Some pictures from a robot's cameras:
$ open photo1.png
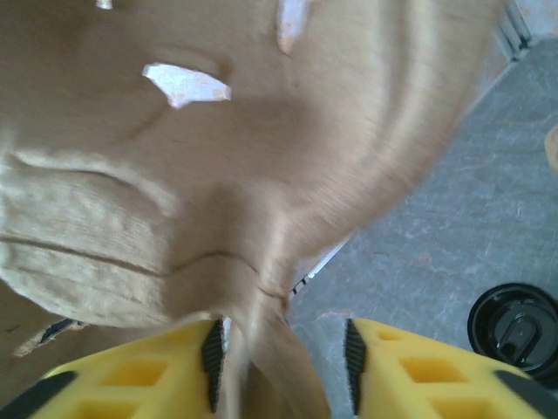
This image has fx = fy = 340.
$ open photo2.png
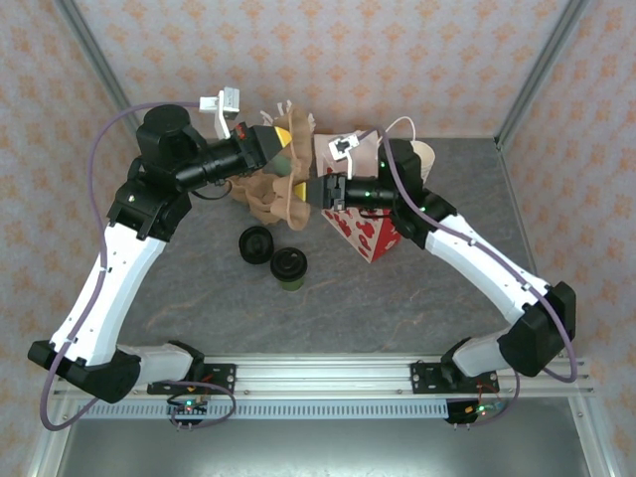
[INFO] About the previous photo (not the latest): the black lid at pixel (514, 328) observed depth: 13.2in
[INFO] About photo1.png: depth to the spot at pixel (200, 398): 2.9in
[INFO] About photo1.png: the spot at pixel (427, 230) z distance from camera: 21.5in
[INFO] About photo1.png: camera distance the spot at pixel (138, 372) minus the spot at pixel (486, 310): -11.2in
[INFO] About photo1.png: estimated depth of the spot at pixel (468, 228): 19.4in
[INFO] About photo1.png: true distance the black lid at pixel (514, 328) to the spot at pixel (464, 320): 3.5in
